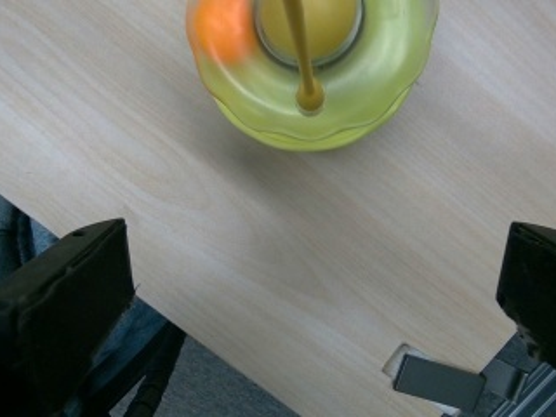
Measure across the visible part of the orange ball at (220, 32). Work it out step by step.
Actual size ≈ 2.1 cm
Edge pixels: (193, 32), (254, 32)
Size in pixels = 254 − 193 = 61 px
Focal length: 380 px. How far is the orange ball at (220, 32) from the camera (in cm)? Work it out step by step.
Depth = focal length × actual size / size in pixels = 380 × 2.1 / 61 = 13.1 cm
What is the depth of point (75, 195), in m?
0.191
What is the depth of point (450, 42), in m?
0.178
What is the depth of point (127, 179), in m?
0.189
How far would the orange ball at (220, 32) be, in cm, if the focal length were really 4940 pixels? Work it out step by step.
Depth = focal length × actual size / size in pixels = 4940 × 2.1 / 61 = 170.1 cm
